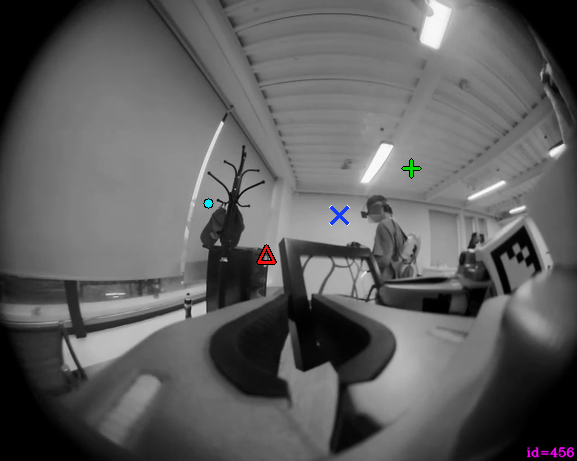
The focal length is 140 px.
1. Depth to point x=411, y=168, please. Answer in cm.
208 cm
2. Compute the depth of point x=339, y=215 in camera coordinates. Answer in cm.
336 cm
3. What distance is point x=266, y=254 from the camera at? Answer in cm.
120 cm
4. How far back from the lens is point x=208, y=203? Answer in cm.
116 cm
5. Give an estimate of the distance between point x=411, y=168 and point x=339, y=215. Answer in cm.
194 cm
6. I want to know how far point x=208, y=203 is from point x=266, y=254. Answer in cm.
74 cm
